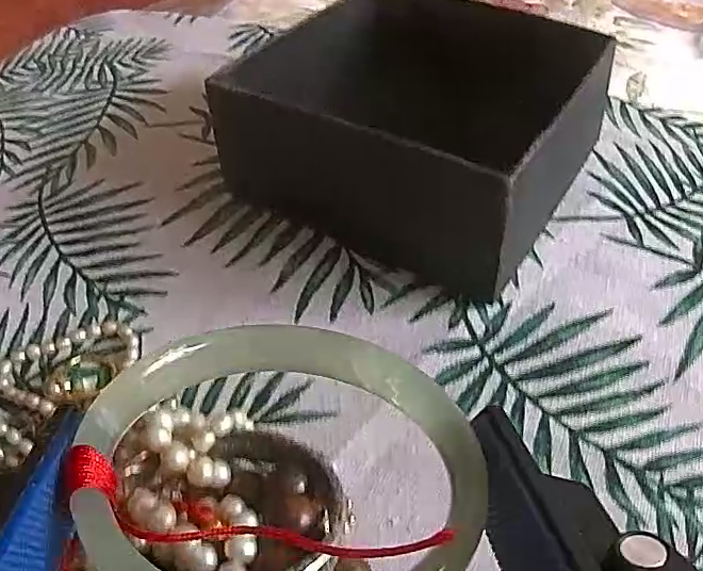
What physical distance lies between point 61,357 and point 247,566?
11.8 centimetres

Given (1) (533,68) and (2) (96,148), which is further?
(2) (96,148)

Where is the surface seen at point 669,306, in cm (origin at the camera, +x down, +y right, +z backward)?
(0.9, 11.9, -22.4)

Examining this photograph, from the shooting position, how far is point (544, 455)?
7.36 inches

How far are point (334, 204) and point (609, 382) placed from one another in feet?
0.381

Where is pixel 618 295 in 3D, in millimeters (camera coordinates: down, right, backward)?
(5, 99, -229)

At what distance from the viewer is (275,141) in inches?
9.32

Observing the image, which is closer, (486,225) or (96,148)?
(486,225)

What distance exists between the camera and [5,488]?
8.3 centimetres

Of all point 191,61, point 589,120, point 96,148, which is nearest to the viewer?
point 589,120

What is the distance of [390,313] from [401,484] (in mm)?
66

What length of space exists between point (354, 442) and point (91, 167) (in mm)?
200

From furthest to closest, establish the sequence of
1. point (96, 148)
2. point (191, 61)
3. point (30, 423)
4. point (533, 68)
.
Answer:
point (191, 61)
point (96, 148)
point (533, 68)
point (30, 423)

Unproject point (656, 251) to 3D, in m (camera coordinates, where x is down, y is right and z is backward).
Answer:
(-0.012, 0.124, -0.245)

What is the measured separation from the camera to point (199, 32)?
0.410 meters

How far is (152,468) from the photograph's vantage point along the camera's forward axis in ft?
0.518

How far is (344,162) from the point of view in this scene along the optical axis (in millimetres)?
222

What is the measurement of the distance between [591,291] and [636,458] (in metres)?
0.070

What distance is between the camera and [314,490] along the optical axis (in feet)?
0.525

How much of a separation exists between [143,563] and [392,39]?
0.286 meters

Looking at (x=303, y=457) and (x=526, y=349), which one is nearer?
(x=303, y=457)

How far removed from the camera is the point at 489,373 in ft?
0.688

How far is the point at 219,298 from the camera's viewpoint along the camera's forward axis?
238 millimetres
